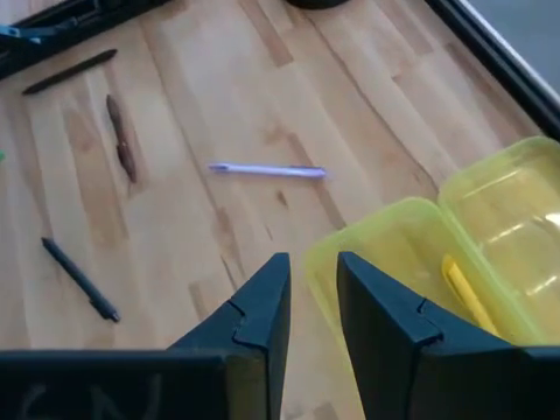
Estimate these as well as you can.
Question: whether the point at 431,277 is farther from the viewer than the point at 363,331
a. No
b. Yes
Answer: b.

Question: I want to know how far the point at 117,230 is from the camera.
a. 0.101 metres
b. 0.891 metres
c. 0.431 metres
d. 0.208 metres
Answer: c.

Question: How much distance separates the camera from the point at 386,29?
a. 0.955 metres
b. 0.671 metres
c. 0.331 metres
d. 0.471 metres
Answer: d.

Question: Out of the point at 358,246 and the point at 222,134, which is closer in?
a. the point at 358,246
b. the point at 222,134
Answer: a.

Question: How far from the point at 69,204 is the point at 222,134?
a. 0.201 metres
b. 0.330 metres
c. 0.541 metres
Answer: a.

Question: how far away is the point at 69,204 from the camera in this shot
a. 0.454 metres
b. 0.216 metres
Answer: a.

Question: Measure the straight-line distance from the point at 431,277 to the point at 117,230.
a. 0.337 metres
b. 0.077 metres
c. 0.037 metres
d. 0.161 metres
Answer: a.

